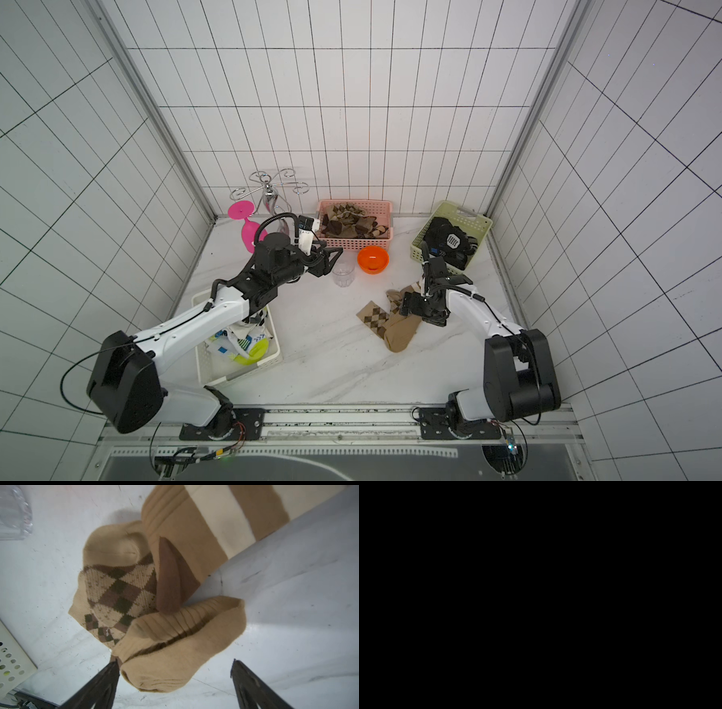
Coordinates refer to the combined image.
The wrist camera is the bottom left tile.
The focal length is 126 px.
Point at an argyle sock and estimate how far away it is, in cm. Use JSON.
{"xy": [116, 590], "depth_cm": 10.9}
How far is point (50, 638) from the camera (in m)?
0.242
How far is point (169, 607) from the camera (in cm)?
9.5
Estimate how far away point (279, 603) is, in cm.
10.7
